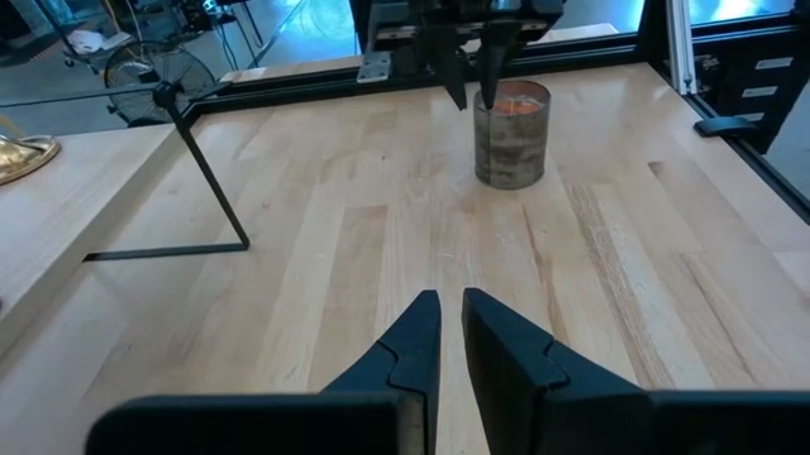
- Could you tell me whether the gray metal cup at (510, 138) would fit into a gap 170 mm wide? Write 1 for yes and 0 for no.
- 1
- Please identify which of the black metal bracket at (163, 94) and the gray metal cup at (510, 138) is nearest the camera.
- the black metal bracket
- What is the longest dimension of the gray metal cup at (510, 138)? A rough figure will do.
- ~111 mm
